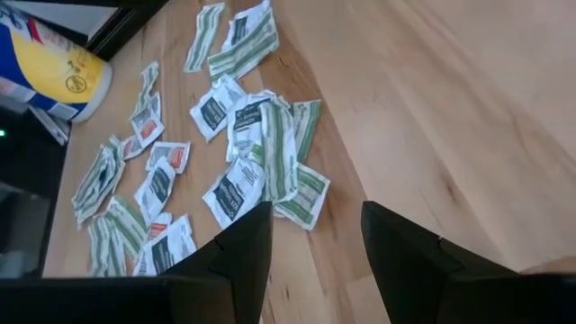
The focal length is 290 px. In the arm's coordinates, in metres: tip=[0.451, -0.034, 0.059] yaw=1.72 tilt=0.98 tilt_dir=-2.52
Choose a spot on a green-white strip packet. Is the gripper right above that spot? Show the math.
Green-white strip packet: at (301, 208)
Where the gripper would land: (378, 240)
Offset right in the image ≈ -0.041 m
Offset up in the image ≈ 0.022 m
Image right, in the arm's axes = (cos(yaw), sin(yaw)) = (cos(1.72), sin(1.72)) = (-0.149, 0.989)
Image up, in the arm's axes = (-sin(yaw), cos(yaw)) = (-0.989, -0.149)
Move = offset right · image right + offset up · image up = -0.041 · (-0.149, 0.989) + 0.022 · (-0.989, -0.149) = (-0.016, -0.044) m
Target = tip + move = (0.451, -0.034) + (-0.016, -0.044) = (0.435, -0.078) m
Length of the move = √((-0.016)² + (-0.044)²) = 0.047 m
Lined up (within 0.02 m)? 0.047 ≥ 0.02, so no
